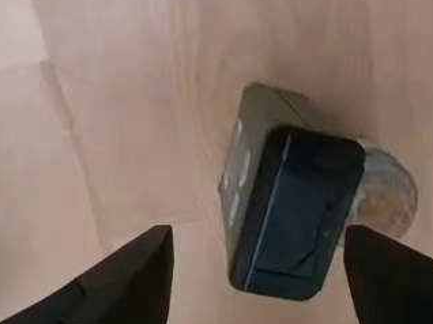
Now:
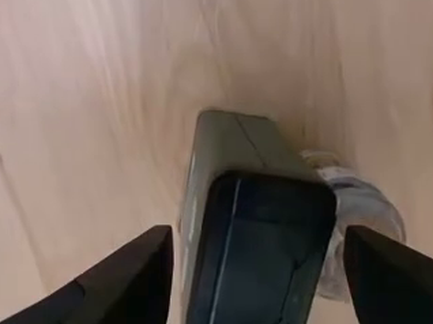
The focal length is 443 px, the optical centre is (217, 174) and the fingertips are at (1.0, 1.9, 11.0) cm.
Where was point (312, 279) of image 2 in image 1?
[340, 221]
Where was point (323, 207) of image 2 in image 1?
[354, 161]
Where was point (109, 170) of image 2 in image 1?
[164, 133]
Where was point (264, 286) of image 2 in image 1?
[302, 221]
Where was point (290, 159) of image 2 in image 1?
[329, 123]
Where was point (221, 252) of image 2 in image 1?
[271, 190]
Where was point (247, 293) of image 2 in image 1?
[288, 225]
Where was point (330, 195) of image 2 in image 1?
[361, 152]
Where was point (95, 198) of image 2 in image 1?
[150, 156]
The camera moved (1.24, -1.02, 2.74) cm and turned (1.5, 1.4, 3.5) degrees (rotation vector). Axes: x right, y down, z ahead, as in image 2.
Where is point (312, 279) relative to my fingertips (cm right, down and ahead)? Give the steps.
Match in image 1: (340, 221)
Lens distortion: small
Corrected for the turn = (340, 221) rotated by (-1.5, -1.4, -3.5) degrees = (332, 225)
Shift in y = 225 - 279 = -54 px
Pixels from centre = 225 - 174 = 51 px
Depth = (focal length * move down - pixels from centre * move ahead) / shift = (443 * (-1.02) - 51 * 2.74) / (-54) = (-451.86 - 139.74) / (-54) = -591.6 / (-54) = 11.0 cm
Right of the camera = (x - centre x) * depth / focal length = (312 - 217) * 11.0 / 443 = 2.4 cm
Down from the camera = (y - centre y) * depth / focal length = (279 - 174) * 11.0 / 443 = 2.6 cm
From the fingertips = (right, down, depth) - fingertips = (2.4, 2.6, 11.0) - (1.0, 1.9, 11.0) = (1.4, 0.7, 0.0) cm
Would closing now pinch that exact spot? yes
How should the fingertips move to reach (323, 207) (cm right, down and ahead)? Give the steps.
Match in image 1: (354, 161)
Lens distortion: small
Corrected for the turn = (354, 161) rotated by (-1.5, -1.4, -3.5) degrees = (341, 165)
Shift in y = 165 - 207 = -42 px
Pixels from centre = 165 - 174 = -9 px
Depth = (focal length * move down - pixels from centre * move ahead) / shift = (443 * (-1.02) - (-9) * 2.74) / (-42) = (-451.86 - (-24.66)) / (-42) = -427.2 / (-42) = 10.2 cm
Right of the camera = (x - centre x) * depth / focal length = (323 - 217) * 10.2 / 443 = 2.4 cm
Down from the camera = (y - centre y) * depth / focal length = (207 - 174) * 10.2 / 443 = 0.8 cm
From the fingertips = (right, down, depth) - fingertips = (2.4, 0.8, 10.2) - (1.0, 1.9, 11.0) = (1.4, -1.1, -0.8) cm
Would closing now pinch that exact spot? maybe
